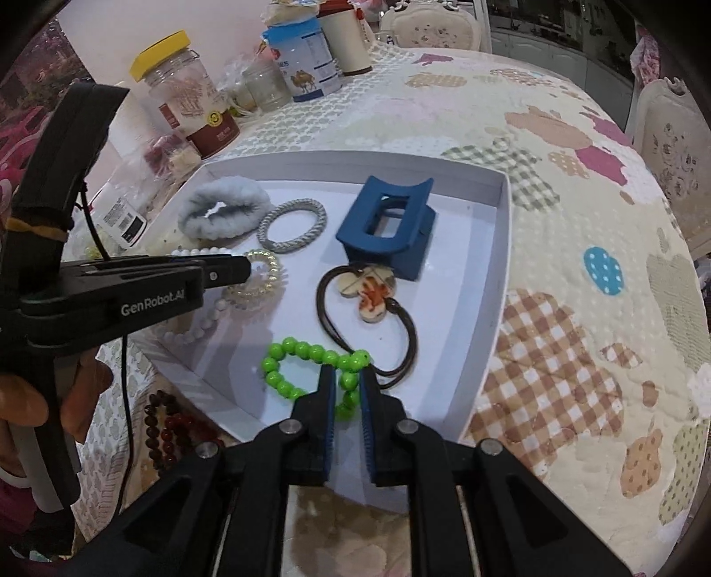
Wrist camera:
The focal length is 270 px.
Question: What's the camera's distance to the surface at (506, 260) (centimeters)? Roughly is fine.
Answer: 12 cm.

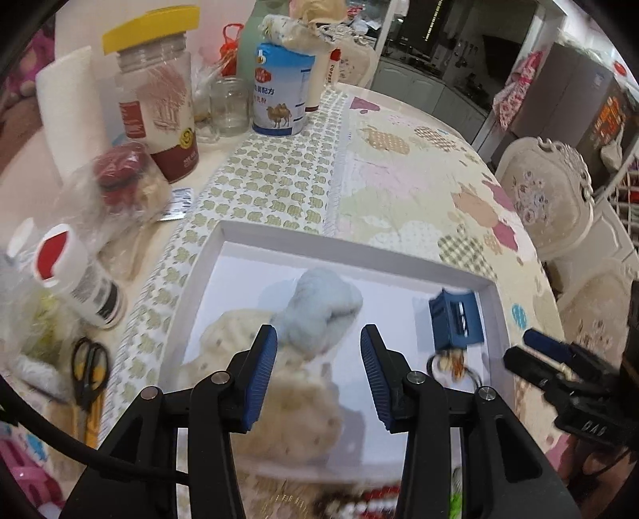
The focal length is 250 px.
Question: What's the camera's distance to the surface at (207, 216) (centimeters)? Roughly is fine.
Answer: 27 cm.

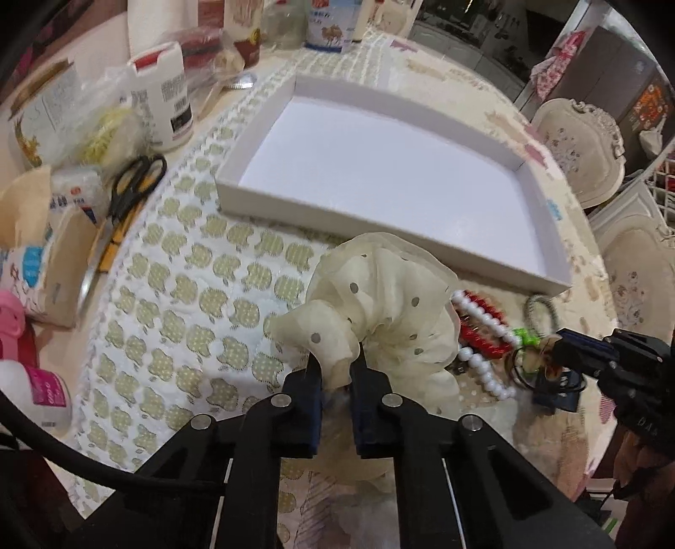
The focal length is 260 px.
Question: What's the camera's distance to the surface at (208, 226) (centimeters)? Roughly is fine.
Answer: 17 cm.

